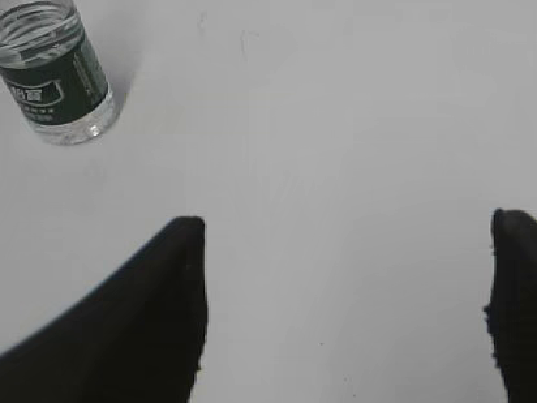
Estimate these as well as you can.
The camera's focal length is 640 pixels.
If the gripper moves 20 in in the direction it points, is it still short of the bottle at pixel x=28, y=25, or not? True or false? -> False
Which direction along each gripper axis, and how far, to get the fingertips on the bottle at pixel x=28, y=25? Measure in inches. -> 7.1 in left; 1.0 in down; 10.7 in forward
